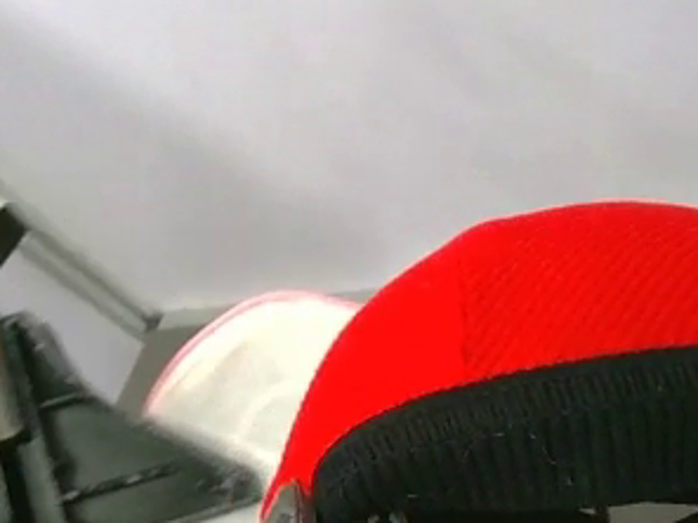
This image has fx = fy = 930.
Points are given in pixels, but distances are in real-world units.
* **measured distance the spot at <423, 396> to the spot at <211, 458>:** 10.5 in.
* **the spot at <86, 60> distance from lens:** 27.1 in.
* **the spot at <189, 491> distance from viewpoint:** 14.5 in.
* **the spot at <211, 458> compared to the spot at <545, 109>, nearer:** The spot at <211, 458>.
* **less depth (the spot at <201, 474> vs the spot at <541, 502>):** The spot at <541, 502>.
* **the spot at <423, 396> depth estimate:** 4.8 in.
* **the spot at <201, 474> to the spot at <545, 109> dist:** 13.0 in.
